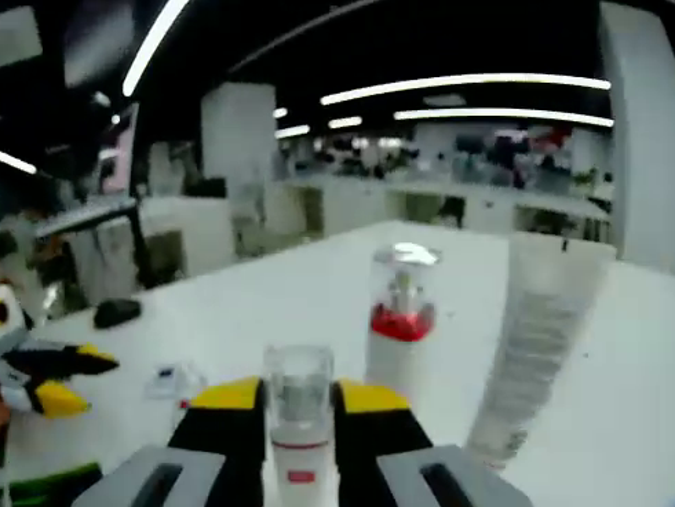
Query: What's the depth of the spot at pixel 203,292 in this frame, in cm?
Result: 52.4
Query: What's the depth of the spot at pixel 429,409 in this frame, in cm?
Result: 24.8
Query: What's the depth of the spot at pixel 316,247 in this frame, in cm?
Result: 80.4
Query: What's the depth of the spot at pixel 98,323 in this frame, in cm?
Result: 36.5
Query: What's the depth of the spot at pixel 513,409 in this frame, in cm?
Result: 12.9
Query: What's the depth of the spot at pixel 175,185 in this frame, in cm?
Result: 419.1
